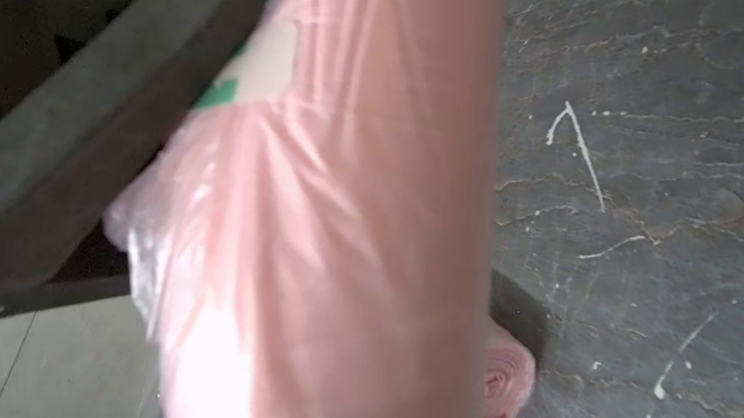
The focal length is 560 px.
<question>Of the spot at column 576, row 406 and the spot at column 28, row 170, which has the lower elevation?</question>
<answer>the spot at column 576, row 406</answer>
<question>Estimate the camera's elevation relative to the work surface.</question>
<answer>about 23.4cm</answer>
